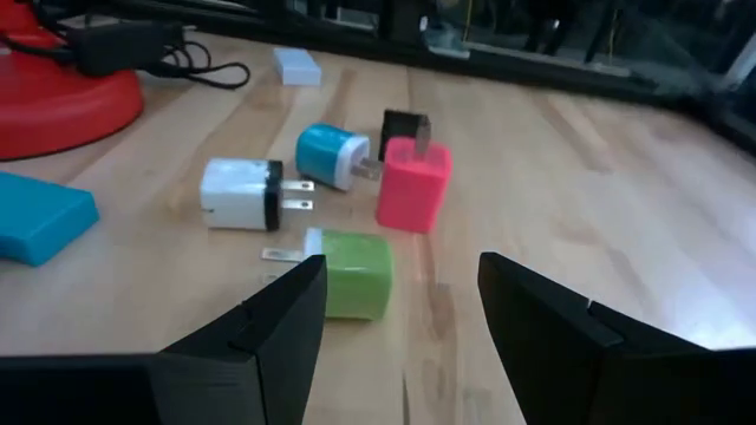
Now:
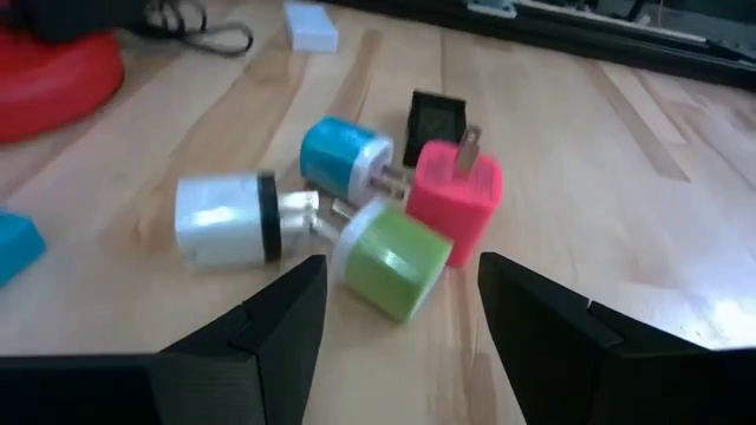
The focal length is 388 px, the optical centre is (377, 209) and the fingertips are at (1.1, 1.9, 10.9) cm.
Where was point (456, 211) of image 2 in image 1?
[418, 181]
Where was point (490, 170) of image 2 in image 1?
[441, 152]
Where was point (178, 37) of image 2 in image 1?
[187, 75]
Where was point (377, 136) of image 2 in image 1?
[355, 134]
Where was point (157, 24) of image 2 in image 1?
[171, 62]
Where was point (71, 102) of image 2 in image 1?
[108, 119]
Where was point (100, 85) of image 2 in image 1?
[129, 109]
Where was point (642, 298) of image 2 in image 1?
[569, 251]
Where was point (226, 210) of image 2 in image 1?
[242, 181]
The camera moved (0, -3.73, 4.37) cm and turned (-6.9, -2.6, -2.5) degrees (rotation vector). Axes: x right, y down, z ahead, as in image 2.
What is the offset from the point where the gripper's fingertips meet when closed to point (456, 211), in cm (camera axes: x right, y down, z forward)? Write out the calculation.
Match in image 1: (418, 181)
Lens distortion: small
With the camera's turn undone = (418, 181) rotated by (6.9, 2.6, 2.5) degrees = (439, 135)
Disparity in y = 135 − 211 = -76 px
Pixels from centre = 135 − 209 = -74 px
Depth = (focal length × move down − pixels from centre × move ahead) ÷ disparity = (388 × (-3.73) − (-74) × 4.37) ÷ (-76) = (-1447.24 − (-323.38)) ÷ (-76) = -1123.86 ÷ (-76) = 14.8 cm
Right of the camera = (x − centre x) × depth ÷ focal length = (456 − 377) × 14.8 ÷ 388 = 3.0 cm
Down from the camera = (y − centre y) × depth ÷ focal length = (211 − 209) × 14.8 ÷ 388 = 0.1 cm
Offset = (right, down, depth) − fingertips = (3.0, 0.1, 14.8) − (1.1, 1.9, 10.9) = (1.9, -1.8, 3.9) cm
Between the fingers? no
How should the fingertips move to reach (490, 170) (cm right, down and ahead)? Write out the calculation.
Match in image 1: (441, 152)
Lens distortion: small
With the camera's turn undone = (441, 152) rotated by (6.9, 2.6, 2.5) degrees = (465, 106)
Disparity in y = 106 − 170 = -64 px
Pixels from centre = 106 − 209 = -103 px
Depth = (focal length × move down − pixels from centre × move ahead) ÷ disparity = (388 × (-3.73) − (-103) × 4.37) ÷ (-64) = (-1447.24 − (-450.11)) ÷ (-64) = -997.13 ÷ (-64) = 15.6 cm
Right of the camera = (x − centre x) × depth ÷ focal length = (490 − 377) × 15.6 ÷ 388 = 4.5 cm
Down from the camera = (y − centre y) × depth ÷ focal length = (170 − 209) × 15.6 ÷ 388 = -1.6 cm
Offset = (right, down, depth) − fingertips = (4.5, -1.6, 15.6) − (1.1, 1.9, 10.9) = (3.4, -3.5, 4.7) cm
Between the fingers? no
